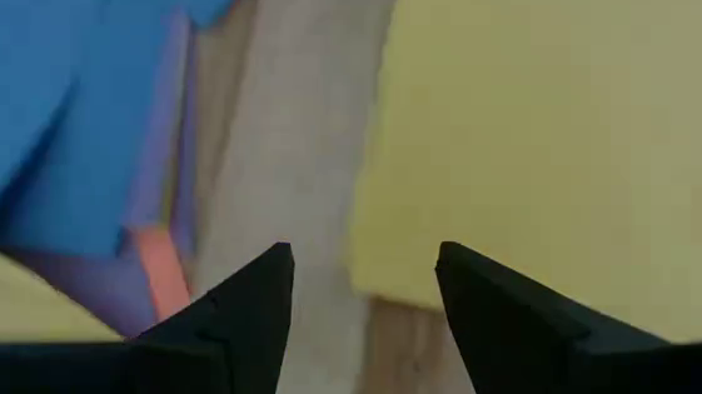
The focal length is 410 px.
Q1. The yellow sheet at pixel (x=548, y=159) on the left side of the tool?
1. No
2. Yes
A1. 1

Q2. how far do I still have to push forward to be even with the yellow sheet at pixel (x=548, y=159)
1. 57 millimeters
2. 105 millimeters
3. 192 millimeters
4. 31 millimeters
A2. 1

